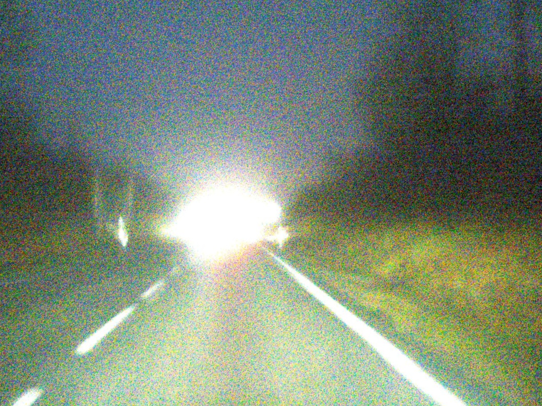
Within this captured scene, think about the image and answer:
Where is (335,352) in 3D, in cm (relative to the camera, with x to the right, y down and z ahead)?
(75, 166, 835)

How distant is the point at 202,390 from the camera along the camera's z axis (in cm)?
663

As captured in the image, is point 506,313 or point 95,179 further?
point 95,179

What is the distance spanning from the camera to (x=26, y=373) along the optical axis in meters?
6.93

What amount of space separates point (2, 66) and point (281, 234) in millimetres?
17900

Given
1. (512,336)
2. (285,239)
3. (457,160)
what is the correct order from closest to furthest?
(512,336)
(457,160)
(285,239)

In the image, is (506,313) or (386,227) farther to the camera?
(386,227)

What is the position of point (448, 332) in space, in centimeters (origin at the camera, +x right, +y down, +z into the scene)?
(253, 176, 1032)

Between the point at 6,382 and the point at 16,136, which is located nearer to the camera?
the point at 6,382

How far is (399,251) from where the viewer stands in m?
27.0

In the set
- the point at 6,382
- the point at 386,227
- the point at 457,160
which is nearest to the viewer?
the point at 6,382

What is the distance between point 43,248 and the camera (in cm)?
3420

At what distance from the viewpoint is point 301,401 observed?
6.20m

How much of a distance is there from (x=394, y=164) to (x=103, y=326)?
23379 millimetres

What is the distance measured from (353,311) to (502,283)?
5.79 m

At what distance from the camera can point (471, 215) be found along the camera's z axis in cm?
2450

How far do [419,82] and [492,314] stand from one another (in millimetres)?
19218

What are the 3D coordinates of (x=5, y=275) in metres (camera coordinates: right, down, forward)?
(-6.94, 1.80, 18.57)

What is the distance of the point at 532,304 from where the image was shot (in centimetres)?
1384

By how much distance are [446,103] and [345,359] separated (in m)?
23.5

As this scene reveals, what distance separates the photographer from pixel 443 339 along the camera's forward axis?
9977 millimetres

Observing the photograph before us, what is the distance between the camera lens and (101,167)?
51223 mm

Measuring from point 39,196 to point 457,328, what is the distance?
3515 cm
